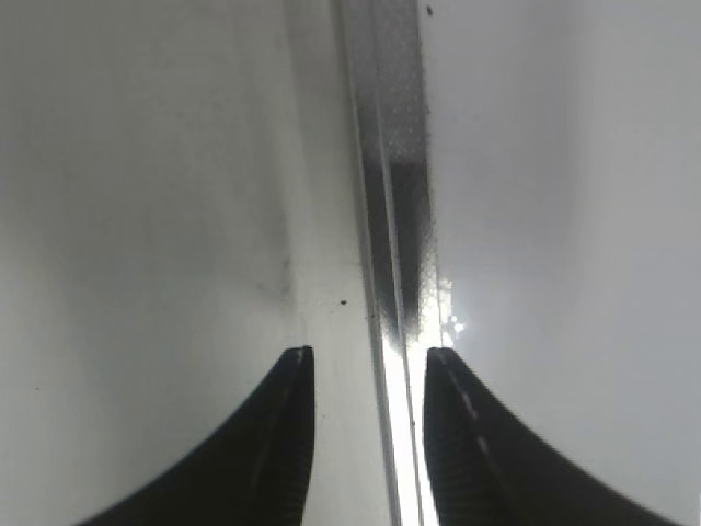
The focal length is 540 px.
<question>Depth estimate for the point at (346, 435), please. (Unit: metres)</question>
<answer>0.175 metres</answer>
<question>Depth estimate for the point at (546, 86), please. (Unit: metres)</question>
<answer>0.146 metres</answer>
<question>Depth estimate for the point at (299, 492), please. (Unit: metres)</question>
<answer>0.100 metres</answer>
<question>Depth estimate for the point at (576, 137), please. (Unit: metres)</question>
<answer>0.150 metres</answer>
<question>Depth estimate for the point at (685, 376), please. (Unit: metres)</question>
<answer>0.172 metres</answer>
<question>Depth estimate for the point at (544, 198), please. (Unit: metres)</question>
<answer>0.154 metres</answer>
